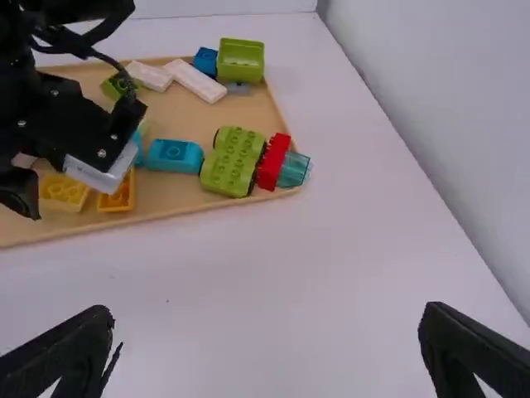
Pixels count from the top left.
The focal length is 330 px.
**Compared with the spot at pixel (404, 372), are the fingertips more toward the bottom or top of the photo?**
Top

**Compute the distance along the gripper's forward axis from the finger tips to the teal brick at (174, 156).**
Roughly 28.3 centimeters

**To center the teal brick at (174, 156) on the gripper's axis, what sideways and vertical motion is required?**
Left by 10.6 centimeters and down by 4.0 centimeters

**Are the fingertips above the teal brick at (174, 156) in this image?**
No

